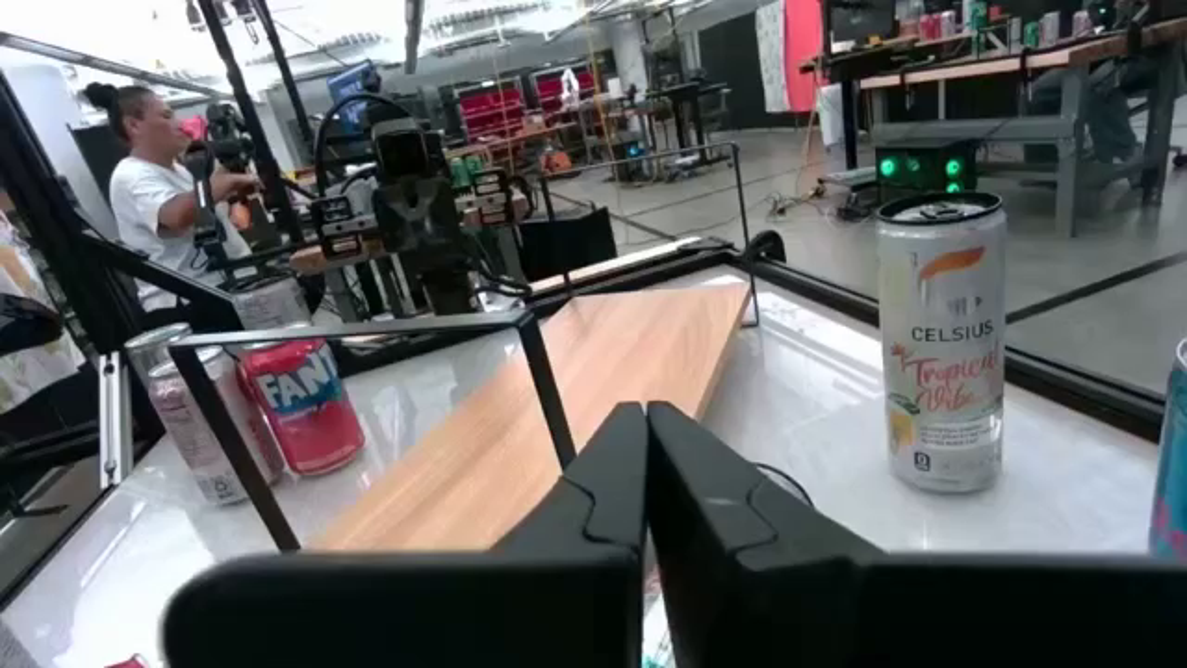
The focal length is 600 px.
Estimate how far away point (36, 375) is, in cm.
292.1
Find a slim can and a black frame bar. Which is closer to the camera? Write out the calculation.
Slim can: pixel (941, 231), depth ≈ 27.6 cm
Black frame bar: pixel (485, 323), depth ≈ 20.5 cm
Compare the depths: 20.5 < 27.6
Closer to the camera: black frame bar
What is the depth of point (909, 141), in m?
3.414
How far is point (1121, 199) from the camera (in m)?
3.031
